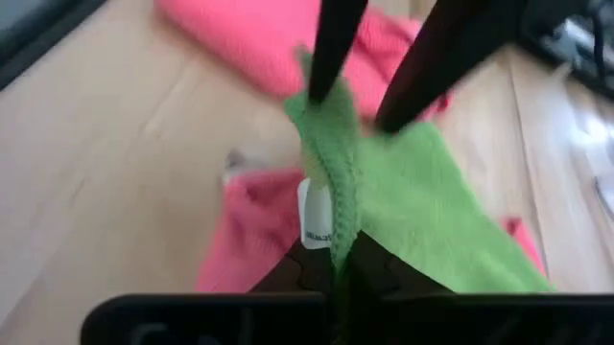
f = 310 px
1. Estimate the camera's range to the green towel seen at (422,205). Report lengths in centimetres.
I'd estimate 19.9 centimetres.
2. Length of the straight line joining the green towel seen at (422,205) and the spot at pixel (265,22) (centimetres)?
About 15.3 centimetres, straight-line.
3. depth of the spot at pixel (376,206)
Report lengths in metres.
0.186 metres, roughly.
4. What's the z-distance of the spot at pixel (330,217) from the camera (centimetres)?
The depth is 9.3 centimetres.
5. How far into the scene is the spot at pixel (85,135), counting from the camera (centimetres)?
The spot at pixel (85,135) sits about 14.2 centimetres away.
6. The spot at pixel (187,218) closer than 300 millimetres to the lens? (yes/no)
yes
